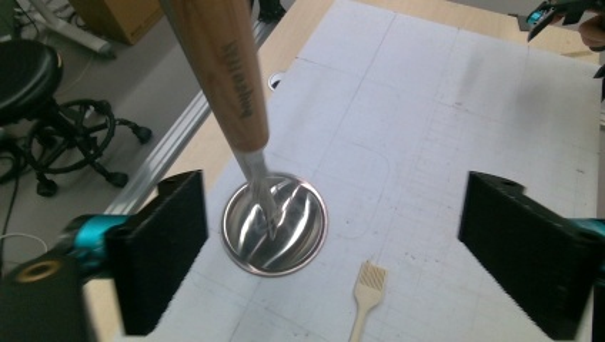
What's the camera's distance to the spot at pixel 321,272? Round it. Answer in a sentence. It's 0.39 metres away.
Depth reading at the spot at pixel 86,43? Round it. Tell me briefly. About 1.44 metres from the camera.
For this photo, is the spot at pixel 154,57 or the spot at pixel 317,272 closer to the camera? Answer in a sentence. The spot at pixel 317,272 is closer to the camera.
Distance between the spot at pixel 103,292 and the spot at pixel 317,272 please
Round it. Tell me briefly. About 0.28 metres.
